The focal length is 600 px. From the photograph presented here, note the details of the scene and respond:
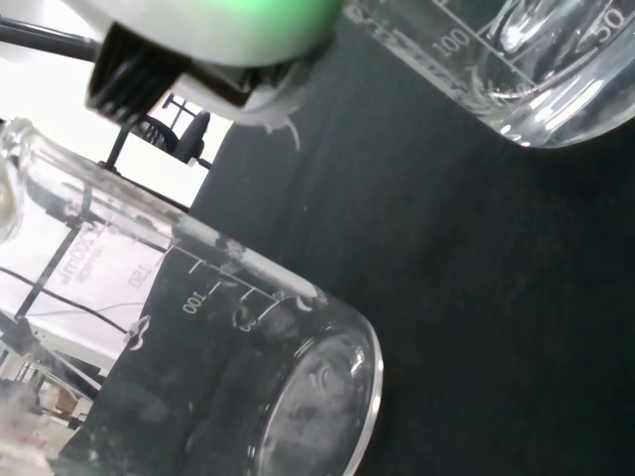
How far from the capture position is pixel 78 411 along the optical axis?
4.71 inches

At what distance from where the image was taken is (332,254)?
20.8 cm

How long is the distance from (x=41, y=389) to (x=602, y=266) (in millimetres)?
105

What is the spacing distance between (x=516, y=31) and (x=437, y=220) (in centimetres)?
5.8

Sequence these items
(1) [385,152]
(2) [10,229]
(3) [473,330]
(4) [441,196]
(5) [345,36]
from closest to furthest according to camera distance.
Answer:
(2) [10,229]
(3) [473,330]
(4) [441,196]
(1) [385,152]
(5) [345,36]

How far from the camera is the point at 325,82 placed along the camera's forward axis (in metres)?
0.338

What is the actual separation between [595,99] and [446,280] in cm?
5.0

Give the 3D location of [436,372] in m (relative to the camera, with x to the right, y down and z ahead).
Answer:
(0.025, 0.029, 0.130)

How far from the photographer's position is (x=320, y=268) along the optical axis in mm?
211

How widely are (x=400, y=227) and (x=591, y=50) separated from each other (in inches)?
2.99

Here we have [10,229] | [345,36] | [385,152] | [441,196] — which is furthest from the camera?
[345,36]

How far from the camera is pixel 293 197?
281 mm

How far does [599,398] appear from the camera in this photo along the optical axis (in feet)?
0.310

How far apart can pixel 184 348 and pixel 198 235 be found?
0.025 meters

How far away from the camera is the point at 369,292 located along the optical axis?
0.567ft

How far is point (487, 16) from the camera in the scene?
0.113m

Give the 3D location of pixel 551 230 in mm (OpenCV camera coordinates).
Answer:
(46, -2, 123)

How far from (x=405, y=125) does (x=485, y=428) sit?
12.5 centimetres

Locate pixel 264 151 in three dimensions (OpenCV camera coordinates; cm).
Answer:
(-3.5, -5.5, 38.0)

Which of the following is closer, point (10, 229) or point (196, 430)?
point (10, 229)

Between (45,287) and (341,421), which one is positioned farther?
(341,421)

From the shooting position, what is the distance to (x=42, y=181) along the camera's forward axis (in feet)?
0.375

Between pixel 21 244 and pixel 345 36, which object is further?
pixel 345 36
